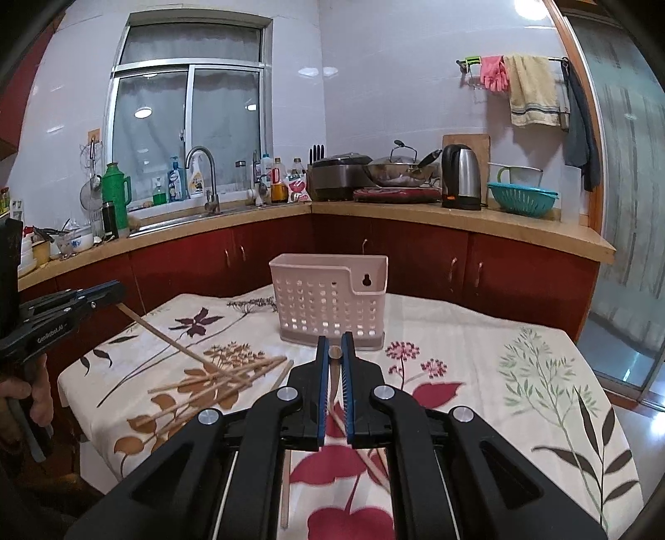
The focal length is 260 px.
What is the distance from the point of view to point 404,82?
109.1cm

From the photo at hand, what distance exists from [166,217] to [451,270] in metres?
1.381

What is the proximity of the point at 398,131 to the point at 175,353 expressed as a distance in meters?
1.459

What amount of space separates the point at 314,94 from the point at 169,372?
1941mm

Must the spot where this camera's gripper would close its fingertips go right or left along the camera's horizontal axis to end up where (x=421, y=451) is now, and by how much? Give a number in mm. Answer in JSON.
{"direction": "right", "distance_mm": 20}

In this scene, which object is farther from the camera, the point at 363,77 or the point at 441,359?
the point at 363,77

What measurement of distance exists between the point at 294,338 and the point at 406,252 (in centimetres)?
49.3

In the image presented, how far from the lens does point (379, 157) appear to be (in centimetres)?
140.4

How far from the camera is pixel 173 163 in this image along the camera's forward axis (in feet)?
3.667

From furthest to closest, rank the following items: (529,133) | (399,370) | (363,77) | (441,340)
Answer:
(363,77)
(529,133)
(441,340)
(399,370)

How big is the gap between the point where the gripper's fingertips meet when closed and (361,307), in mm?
260

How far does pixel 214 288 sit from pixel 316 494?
2.815 ft

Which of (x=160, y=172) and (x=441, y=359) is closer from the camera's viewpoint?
(x=441, y=359)

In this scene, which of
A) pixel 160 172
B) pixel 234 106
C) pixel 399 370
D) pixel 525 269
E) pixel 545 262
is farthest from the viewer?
pixel 234 106

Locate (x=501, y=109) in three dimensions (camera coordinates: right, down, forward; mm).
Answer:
(760, -777, 774)

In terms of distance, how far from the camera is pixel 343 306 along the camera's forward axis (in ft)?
1.281

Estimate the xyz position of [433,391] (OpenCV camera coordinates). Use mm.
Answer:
(136, 152, 309)

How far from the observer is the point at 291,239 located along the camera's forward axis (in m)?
1.086

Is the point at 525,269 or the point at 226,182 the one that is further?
the point at 226,182

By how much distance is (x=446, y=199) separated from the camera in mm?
770

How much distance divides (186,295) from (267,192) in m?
0.914

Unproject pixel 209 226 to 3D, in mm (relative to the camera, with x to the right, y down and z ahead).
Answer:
(-449, -193, 827)

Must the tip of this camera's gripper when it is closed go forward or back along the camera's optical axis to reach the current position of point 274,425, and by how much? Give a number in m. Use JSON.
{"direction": "back", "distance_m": 0.068}

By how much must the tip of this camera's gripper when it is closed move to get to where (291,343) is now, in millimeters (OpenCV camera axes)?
(-76, 76, 313)

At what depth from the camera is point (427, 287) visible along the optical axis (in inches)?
29.72

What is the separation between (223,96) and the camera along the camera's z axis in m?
1.316

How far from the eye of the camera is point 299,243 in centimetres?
112.4
